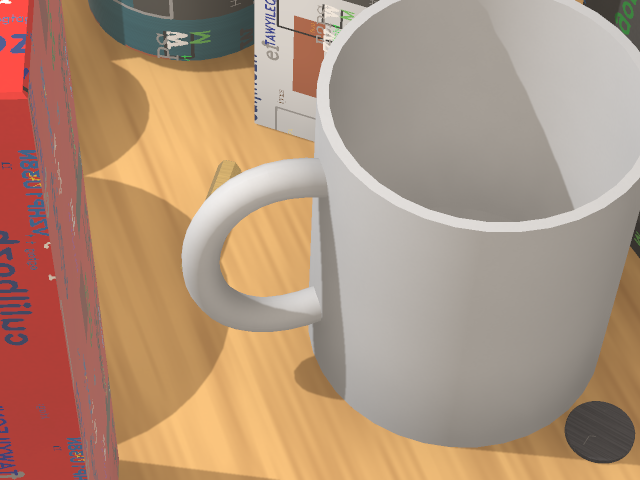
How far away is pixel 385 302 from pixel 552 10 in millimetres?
90

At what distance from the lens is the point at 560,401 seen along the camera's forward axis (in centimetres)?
46.8

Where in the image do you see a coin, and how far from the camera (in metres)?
(599,432), 0.471 metres

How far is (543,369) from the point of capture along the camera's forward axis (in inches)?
17.56

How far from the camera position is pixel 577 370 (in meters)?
0.461

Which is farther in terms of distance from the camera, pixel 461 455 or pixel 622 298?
pixel 622 298

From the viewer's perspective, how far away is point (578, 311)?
43.2 centimetres

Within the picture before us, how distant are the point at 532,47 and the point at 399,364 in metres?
0.093

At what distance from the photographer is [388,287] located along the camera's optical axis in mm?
423

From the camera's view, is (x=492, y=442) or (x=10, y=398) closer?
(x=10, y=398)

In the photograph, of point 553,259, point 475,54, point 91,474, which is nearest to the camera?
point 91,474

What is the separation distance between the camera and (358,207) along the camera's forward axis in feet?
1.345

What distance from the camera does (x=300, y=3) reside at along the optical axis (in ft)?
1.614

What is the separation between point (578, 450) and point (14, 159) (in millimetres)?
237

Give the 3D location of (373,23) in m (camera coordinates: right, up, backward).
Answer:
(0.014, 0.056, -0.440)

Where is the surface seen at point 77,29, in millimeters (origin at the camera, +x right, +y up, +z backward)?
(-81, 70, -565)

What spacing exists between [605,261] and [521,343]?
0.030m

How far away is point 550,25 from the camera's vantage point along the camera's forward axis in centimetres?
44.9
